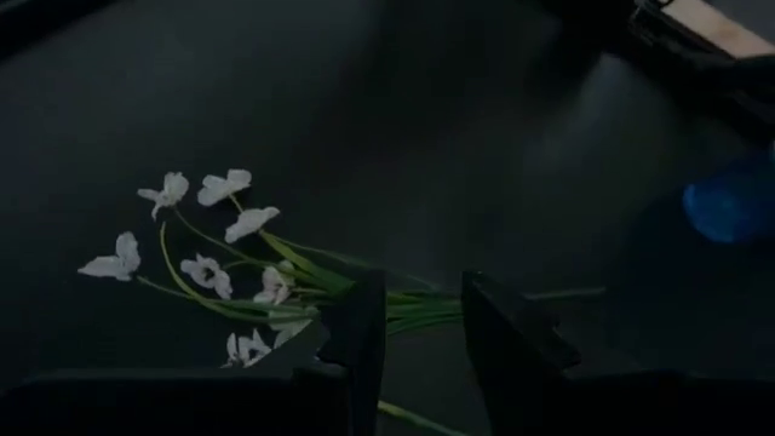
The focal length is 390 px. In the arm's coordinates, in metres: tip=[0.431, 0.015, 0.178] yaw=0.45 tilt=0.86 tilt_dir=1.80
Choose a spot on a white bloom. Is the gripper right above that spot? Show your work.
White bloom: pixel (116, 267)
Spot straight below the gripper: (343, 367)
Offset right in the image ≈ -0.152 m
Offset up in the image ≈ 0.057 m
Image right, in the arm's axes = (cos(yaw), sin(yaw)) = (cos(0.45), sin(0.45)) = (0.900, 0.435)
Image up, in the arm's axes = (-sin(yaw), cos(yaw)) = (-0.435, 0.900)
Move = offset right × image right + offset up × image up = -0.152 × (0.900, 0.435) + 0.057 × (-0.435, 0.900) = (-0.162, -0.015) m
New position = tip + move = (0.431, 0.015) + (-0.162, -0.015) = (0.269, 0.000) m
Distance to move = √((-0.162)² + (-0.015)²) = 0.163 m
Lined up (within 0.02 m)? 0.163 ≥ 0.02, so no
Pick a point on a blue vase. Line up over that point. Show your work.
Blue vase: pixel (728, 200)
Spot straight below the gripper: (343, 367)
Offset right in the image ≈ 0.317 m
Offset up in the image ≈ 0.139 m
Image right, in the arm's axes = (cos(yaw), sin(yaw)) = (cos(0.45), sin(0.45)) = (0.900, 0.435)
Image up, in the arm's axes = (-sin(yaw), cos(yaw)) = (-0.435, 0.900)
Move = offset right × image right + offset up × image up = 0.317 × (0.900, 0.435) + 0.139 × (-0.435, 0.900) = (0.225, 0.263) m
New position = tip + move = (0.431, 0.015) + (0.225, 0.263) = (0.656, 0.278) m
Distance to move = √(0.225² + 0.263²) = 0.346 m
Lined up before the move (within 0.02 m)? 0.346 ≥ 0.02, so no
